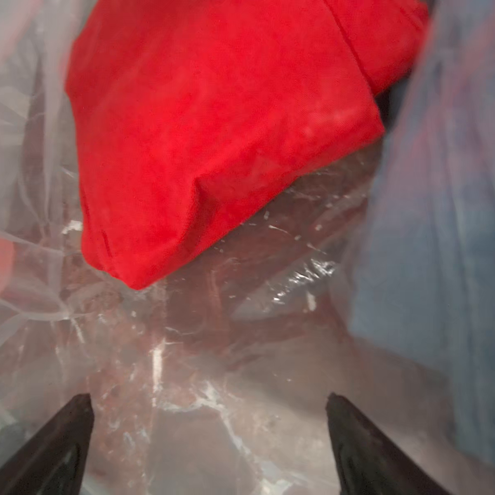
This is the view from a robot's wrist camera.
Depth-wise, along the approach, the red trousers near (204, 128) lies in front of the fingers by 117 millimetres.
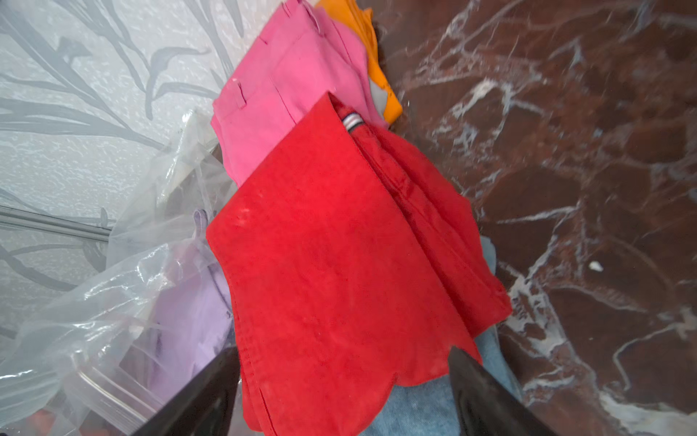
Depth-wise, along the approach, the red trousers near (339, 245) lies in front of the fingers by 127 millimetres.
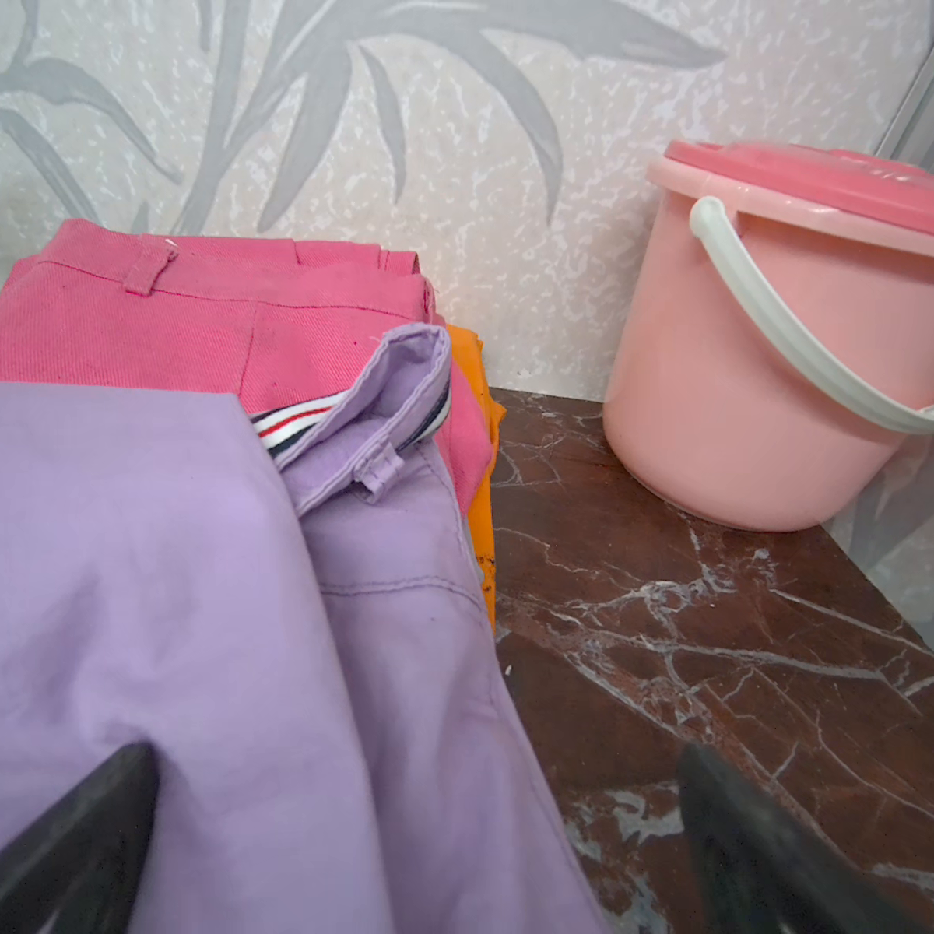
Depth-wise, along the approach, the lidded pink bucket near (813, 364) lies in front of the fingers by 187 millimetres.
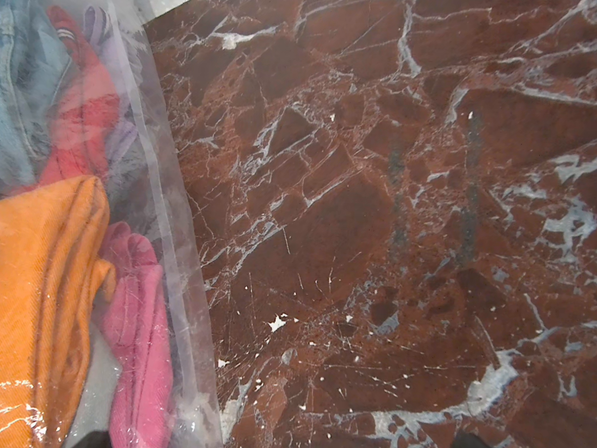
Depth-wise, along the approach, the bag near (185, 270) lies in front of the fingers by 190 millimetres.
